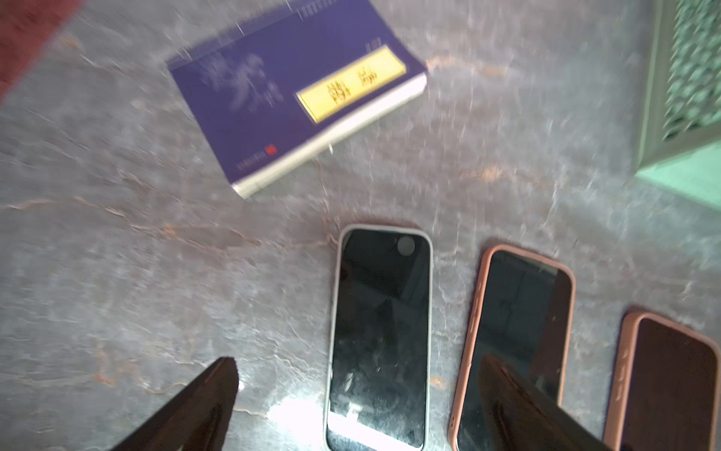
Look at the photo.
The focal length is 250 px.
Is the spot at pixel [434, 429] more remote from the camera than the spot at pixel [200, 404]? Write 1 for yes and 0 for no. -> 1
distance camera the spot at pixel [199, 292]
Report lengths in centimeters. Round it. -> I'd estimate 19 cm.
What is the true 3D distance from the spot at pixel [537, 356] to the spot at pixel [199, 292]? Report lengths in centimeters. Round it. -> I'd say 26 cm.
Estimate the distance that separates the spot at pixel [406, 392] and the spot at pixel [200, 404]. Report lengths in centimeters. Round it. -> It comes to 15 cm.
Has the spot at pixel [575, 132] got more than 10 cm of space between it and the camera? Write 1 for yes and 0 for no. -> 1
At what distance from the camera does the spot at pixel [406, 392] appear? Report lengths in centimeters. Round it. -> About 18 cm from the camera.
